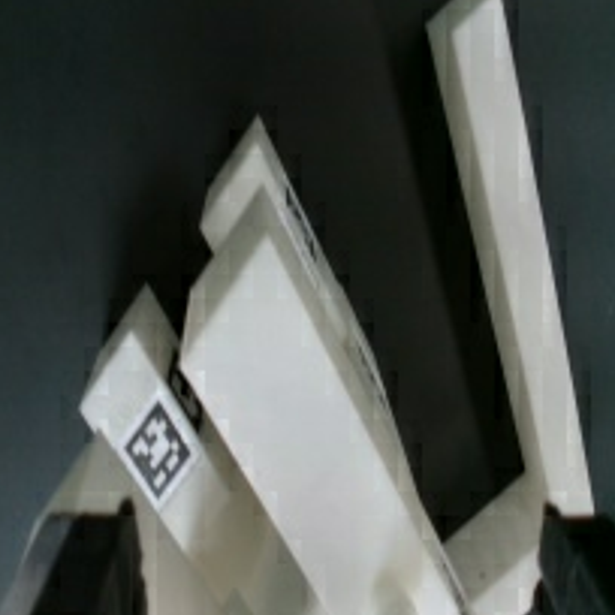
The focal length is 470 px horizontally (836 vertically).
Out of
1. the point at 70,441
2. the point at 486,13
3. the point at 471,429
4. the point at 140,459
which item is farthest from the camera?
the point at 471,429

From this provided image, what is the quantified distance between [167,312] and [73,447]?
6.2cm

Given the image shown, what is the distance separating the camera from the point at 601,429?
26.9cm

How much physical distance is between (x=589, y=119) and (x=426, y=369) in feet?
0.34

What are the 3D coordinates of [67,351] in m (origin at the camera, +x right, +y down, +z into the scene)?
(-0.112, 0.012, 0.224)

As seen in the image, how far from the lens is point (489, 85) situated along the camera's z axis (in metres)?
0.19

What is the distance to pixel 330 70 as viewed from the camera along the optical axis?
0.21 meters

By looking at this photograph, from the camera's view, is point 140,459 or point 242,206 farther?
point 140,459

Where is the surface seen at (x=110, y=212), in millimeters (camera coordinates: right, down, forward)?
(-88, -24, 213)

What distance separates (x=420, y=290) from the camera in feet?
0.78

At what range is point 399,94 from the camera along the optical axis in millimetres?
217

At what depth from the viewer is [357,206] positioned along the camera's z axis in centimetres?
22.6

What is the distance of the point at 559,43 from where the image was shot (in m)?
0.22

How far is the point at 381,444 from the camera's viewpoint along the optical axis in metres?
0.14

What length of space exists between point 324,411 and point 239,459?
24mm

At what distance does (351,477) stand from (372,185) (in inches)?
4.25

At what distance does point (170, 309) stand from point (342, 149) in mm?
91

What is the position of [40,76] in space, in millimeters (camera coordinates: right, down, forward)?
(-111, -54, 198)

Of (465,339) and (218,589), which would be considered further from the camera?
(465,339)

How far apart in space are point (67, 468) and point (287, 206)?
0.449 feet

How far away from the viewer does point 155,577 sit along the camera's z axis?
0.15m

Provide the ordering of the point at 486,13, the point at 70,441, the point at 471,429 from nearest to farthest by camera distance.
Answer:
1. the point at 486,13
2. the point at 70,441
3. the point at 471,429
